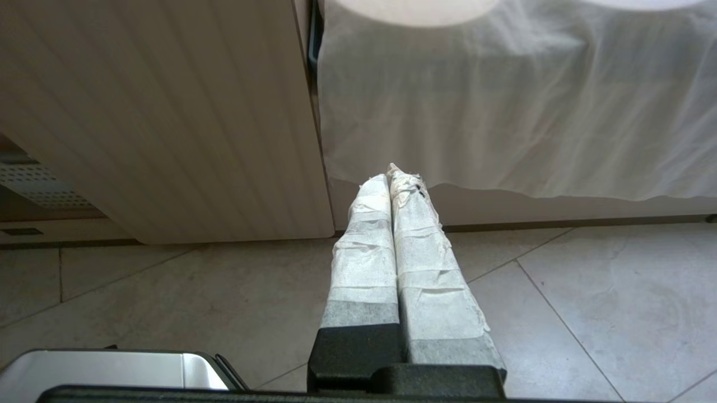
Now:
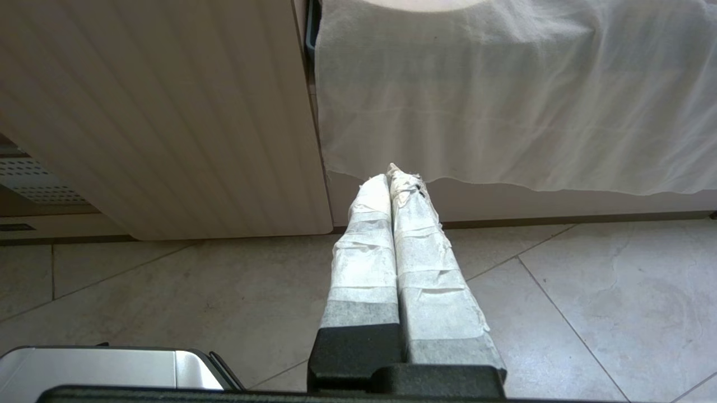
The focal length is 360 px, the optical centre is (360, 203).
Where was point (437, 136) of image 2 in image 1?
[436, 144]
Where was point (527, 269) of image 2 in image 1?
[526, 272]
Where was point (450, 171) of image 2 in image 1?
[449, 177]
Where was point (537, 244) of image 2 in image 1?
[535, 247]
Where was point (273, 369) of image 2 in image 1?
[276, 370]
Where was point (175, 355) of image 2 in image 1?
[182, 357]
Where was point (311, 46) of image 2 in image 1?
[314, 58]
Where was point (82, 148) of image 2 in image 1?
[91, 156]
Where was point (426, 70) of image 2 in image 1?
[425, 81]
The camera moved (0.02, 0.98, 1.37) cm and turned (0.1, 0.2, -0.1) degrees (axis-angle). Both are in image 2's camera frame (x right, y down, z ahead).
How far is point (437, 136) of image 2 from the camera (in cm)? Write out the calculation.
Same point in image 1: (436, 144)
Lens distortion: small
Corrected for the turn = (436, 144) rotated by (-0.1, -0.2, 0.1) degrees = (435, 145)
Shift in y = 145 - 136 = 9 px, too small to triangulate
Depth by eye ≈ 50.0 cm
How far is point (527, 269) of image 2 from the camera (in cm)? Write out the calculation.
Same point in image 1: (526, 272)
Lens distortion: small
Corrected for the turn = (526, 272) rotated by (-0.1, -0.2, 0.1) degrees = (524, 273)
Shift in y = 273 - 269 = 4 px, too small to triangulate
Depth by eye ≈ 71.5 cm
